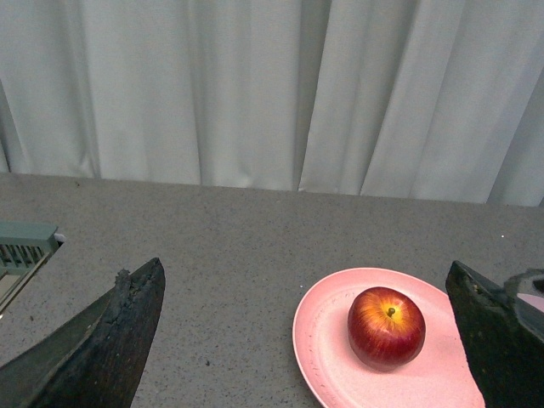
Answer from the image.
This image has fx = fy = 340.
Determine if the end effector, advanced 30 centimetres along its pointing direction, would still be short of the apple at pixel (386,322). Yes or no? No.
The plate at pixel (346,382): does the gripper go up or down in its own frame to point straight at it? It's down.
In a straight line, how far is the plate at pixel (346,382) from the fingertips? My estimate: 31.0 centimetres.
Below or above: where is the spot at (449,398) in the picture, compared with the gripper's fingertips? In the picture, the spot at (449,398) is below the gripper's fingertips.
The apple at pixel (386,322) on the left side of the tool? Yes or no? No.
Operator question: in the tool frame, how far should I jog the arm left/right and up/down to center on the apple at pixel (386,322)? Move 10.5 centimetres right and 20.1 centimetres down.
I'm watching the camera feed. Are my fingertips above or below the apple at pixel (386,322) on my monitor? In the picture, the fingertips are above the apple at pixel (386,322).
